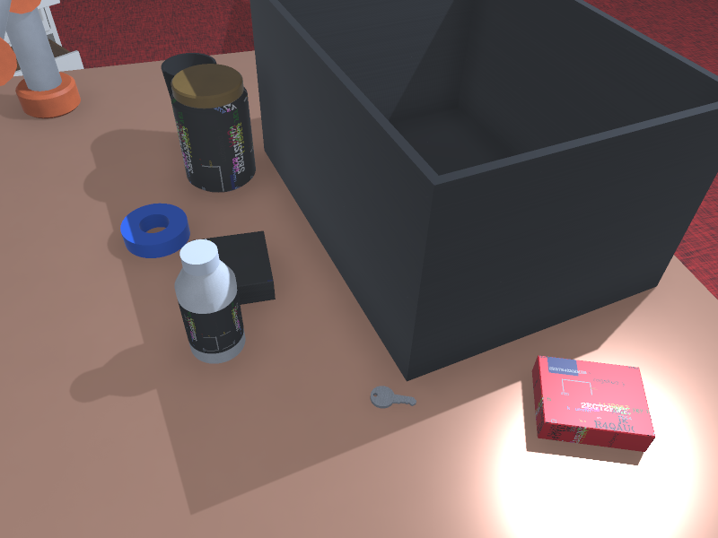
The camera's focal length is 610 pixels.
Work out whether the jar @ x=214, y=126 or the key @ x=389, y=397 is the more distant one.
jar
Do you think point x=199, y=75 or point x=540, y=420 is closer to the camera?
point x=540, y=420
Now determine: point x=503, y=518 or point x=372, y=304, which is farther from the camera?
point x=372, y=304
How far from the box @ x=591, y=403 is the jar @ x=214, y=126? [centimetres] Leave out the unit.
47.3
